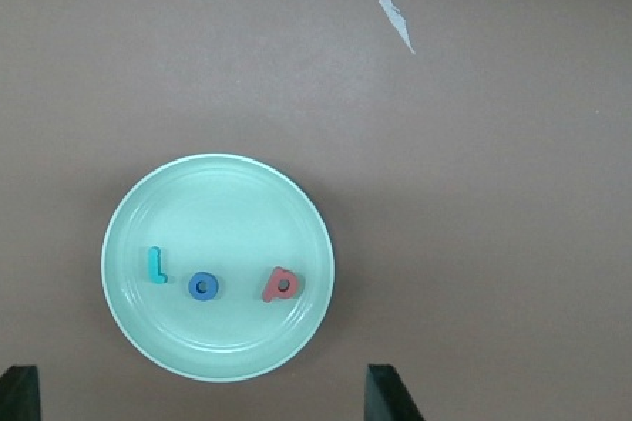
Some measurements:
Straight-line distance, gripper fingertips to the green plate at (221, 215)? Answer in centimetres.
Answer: 32.0
